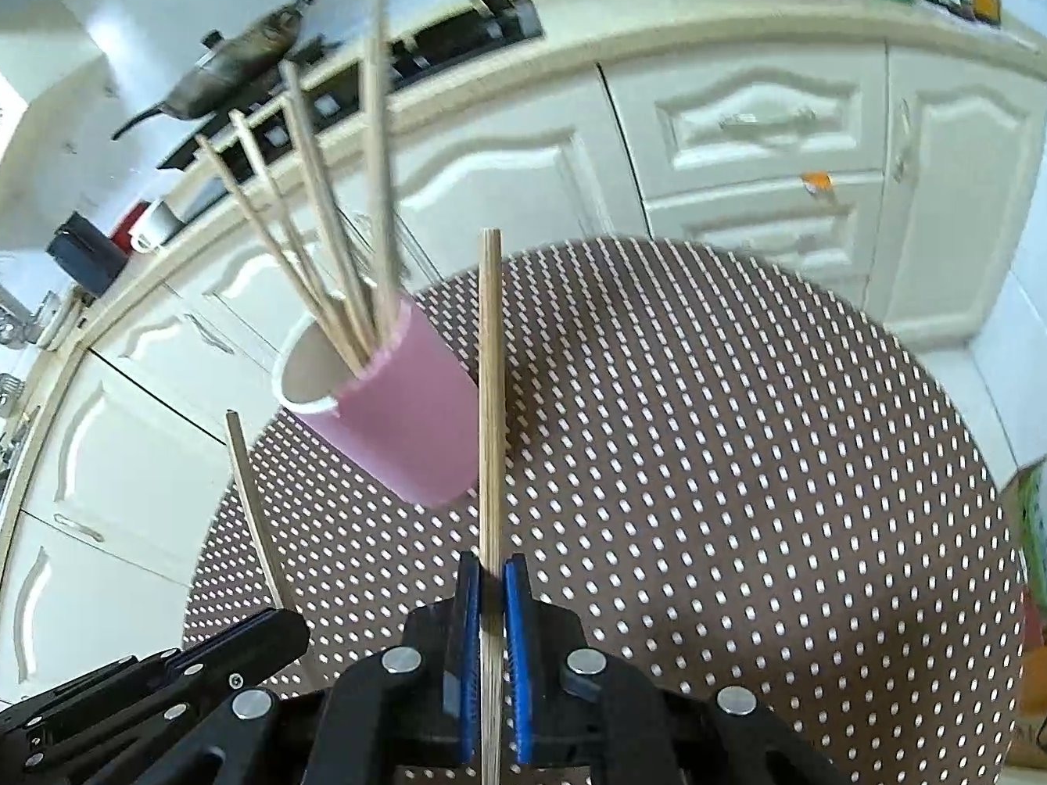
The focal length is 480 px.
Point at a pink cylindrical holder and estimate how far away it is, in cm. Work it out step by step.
Position in the image: (404, 420)
Edge pixels: (345, 455), (440, 337)
Span in pixels = sqrt((440 - 345)^2 + (455 - 337)^2) = 151 px
Actual span ≈ 7.2 cm
Depth = focal length * actual span / span in pixels = 480 * 7.2 / 151 = 22.9 cm
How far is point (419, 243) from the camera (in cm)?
66.7
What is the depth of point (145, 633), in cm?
88.4
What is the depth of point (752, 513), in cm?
20.4
